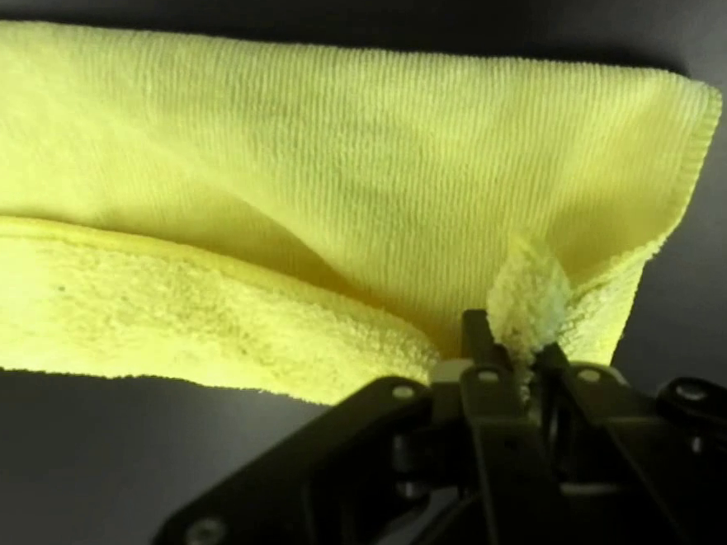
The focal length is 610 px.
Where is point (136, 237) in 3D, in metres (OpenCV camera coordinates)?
(-0.073, -0.011, 0.198)

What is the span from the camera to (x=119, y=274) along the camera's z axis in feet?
0.65

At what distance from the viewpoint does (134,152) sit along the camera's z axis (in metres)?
0.19

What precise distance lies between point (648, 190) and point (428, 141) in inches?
2.48

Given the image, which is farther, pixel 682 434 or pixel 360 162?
pixel 360 162

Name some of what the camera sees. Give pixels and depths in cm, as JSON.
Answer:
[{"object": "towel", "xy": [327, 142], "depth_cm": 17.4}]

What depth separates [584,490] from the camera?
0.313 feet

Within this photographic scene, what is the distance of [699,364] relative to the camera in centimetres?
22.4

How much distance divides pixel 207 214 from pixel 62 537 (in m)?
0.23

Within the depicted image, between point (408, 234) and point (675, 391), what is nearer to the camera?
point (675, 391)

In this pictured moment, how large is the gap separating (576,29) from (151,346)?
0.17m

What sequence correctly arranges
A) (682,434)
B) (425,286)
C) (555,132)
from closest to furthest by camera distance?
(682,434) → (555,132) → (425,286)

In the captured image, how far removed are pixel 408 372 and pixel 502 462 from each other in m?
0.10

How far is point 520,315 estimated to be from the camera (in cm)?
15.4

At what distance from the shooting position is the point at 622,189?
0.17m

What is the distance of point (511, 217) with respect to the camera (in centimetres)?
17.9

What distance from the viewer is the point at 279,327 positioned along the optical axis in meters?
0.19

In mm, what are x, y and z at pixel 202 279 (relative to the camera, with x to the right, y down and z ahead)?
(-51, 2, 194)
